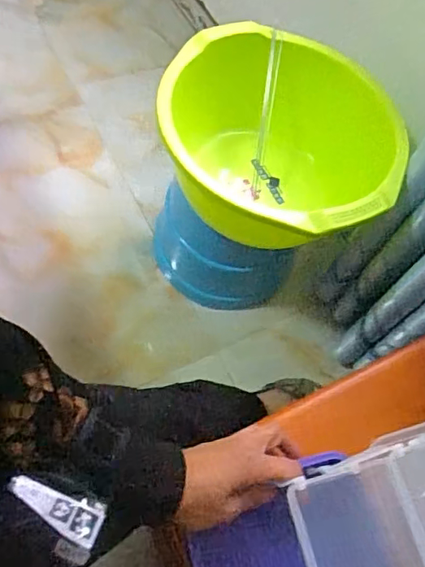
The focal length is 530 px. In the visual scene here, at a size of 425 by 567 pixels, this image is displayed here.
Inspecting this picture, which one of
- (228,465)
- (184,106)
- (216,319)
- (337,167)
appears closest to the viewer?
(228,465)

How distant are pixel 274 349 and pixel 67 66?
90.8 cm

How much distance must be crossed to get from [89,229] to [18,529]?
32.59 inches

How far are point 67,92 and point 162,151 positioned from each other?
0.332 m

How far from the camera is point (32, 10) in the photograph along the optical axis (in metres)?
1.379

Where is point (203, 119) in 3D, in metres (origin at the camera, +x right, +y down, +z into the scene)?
(-0.016, -0.288, 0.914)

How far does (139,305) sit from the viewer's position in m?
1.092

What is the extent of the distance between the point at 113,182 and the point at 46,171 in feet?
0.493

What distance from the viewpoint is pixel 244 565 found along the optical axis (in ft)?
1.396

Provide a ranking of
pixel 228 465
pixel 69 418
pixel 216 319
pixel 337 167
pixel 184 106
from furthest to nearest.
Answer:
pixel 216 319, pixel 337 167, pixel 184 106, pixel 228 465, pixel 69 418

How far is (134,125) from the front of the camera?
49.66 inches

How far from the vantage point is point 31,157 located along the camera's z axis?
1.181 meters

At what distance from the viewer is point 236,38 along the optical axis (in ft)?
2.804

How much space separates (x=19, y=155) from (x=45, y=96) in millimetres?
233

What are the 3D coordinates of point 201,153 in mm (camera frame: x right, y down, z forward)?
(-19, -237, 947)

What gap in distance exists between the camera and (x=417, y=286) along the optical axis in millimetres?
807

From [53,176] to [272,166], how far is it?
504 mm

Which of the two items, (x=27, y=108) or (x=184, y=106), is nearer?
(x=184, y=106)

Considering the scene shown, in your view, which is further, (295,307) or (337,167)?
(295,307)

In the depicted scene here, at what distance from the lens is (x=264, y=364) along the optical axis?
1093 mm

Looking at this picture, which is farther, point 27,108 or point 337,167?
point 27,108

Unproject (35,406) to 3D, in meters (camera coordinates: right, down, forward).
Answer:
(-0.117, 0.080, 0.359)

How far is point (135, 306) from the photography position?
109.0 cm
